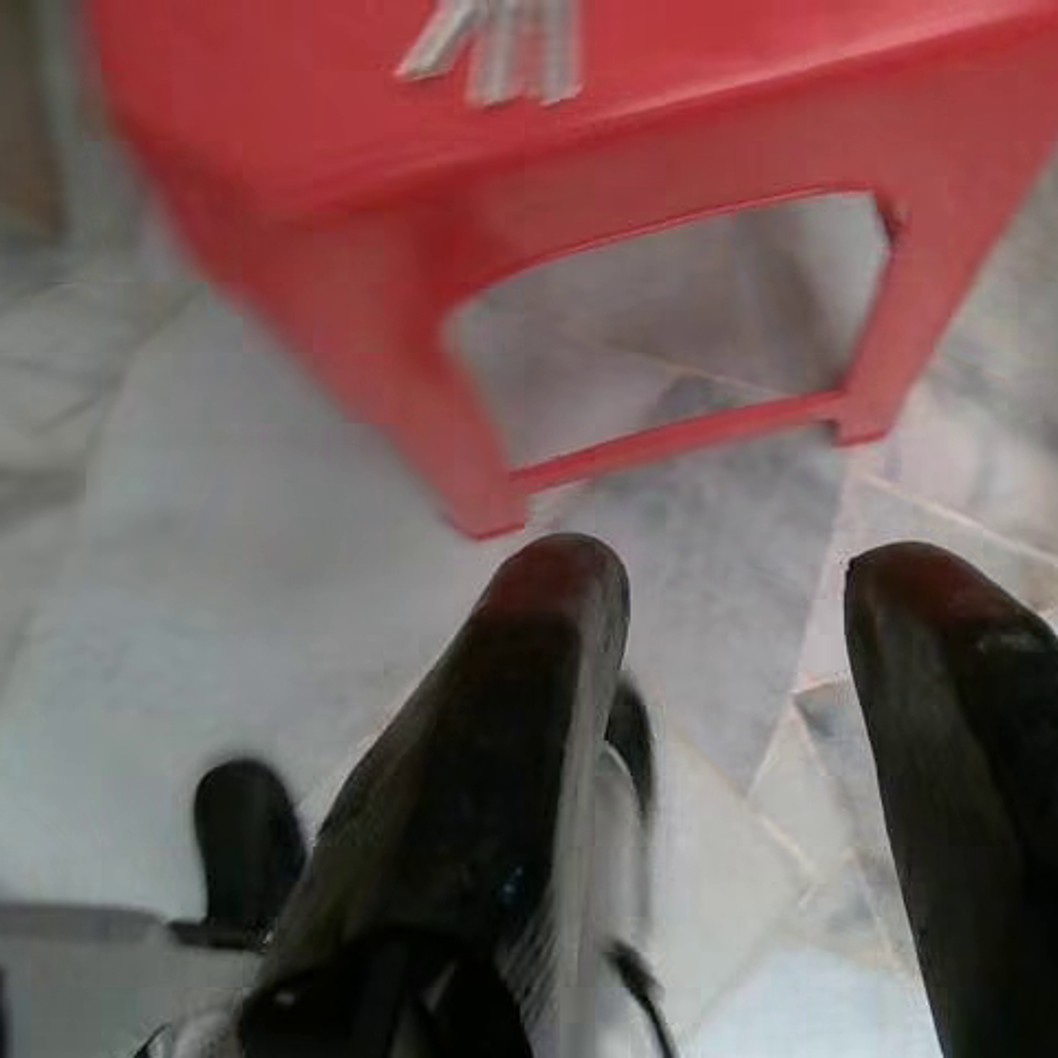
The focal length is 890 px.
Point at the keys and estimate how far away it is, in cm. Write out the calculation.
Pixel: (490, 34)
Opposite edges: (406, 54), (571, 54)
Span in pixels = 571 - 406 = 165 px
Real span: about 3.8 cm
Depth = focal length * real span / span in pixels = 890 * 3.8 / 165 = 20.5 cm
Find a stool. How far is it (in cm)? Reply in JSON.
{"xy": [355, 135], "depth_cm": 20.6}
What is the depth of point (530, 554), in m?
0.10
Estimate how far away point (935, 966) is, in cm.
7.1
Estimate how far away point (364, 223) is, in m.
0.21
